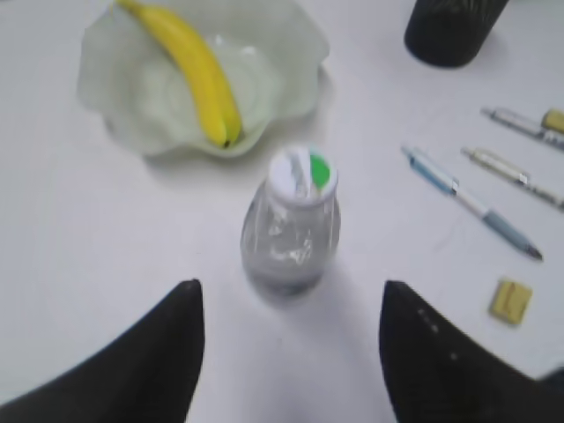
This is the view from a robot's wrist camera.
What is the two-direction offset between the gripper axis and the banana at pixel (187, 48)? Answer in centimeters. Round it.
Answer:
9 cm left, 6 cm up.
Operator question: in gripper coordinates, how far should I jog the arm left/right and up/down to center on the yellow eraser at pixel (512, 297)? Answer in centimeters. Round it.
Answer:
17 cm right, 11 cm down.
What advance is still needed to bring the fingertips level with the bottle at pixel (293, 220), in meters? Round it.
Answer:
Approximately 0.08 m.
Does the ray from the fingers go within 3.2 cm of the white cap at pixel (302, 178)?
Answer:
Yes.
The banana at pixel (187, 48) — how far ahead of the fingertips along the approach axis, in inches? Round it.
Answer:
Approximately 12 in.
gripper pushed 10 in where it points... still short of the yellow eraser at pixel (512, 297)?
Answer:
No.
